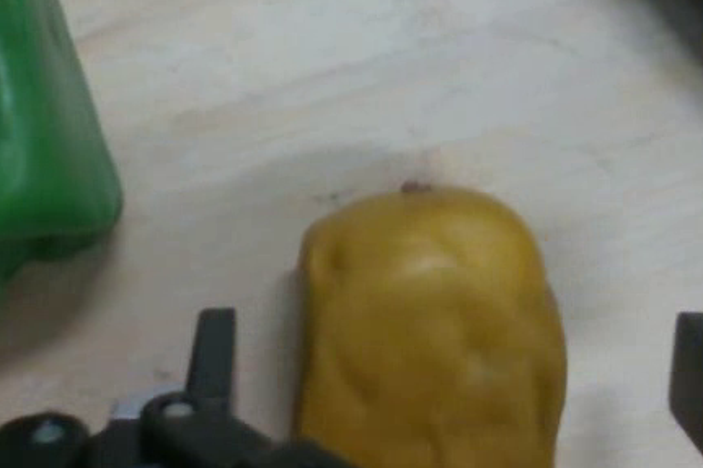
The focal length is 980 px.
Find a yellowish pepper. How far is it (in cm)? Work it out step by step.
Pixel: (434, 374)
Edge pixels: (305, 342), (563, 342)
Apparent size = 563 - 305 = 258 px
Real size ~ 4.8 cm
Depth = focal length * real size / apparent size = 980 * 4.8 / 258 = 18.2 cm
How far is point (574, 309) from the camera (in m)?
0.227
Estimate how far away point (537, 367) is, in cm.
17.8
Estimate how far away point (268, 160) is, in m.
0.229
